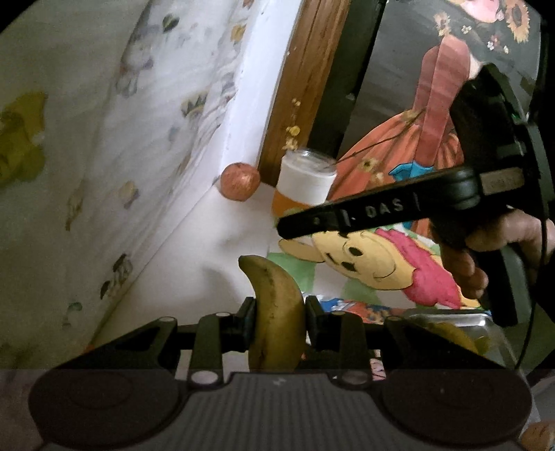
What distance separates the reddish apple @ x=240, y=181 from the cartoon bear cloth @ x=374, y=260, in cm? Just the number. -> 24.1
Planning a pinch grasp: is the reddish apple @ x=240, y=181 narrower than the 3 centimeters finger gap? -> Nope.
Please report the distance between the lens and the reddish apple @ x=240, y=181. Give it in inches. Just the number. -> 15.4
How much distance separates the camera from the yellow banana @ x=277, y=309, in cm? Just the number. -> 12.7
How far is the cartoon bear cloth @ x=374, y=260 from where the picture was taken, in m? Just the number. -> 0.377
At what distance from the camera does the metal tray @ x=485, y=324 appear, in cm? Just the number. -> 27.8
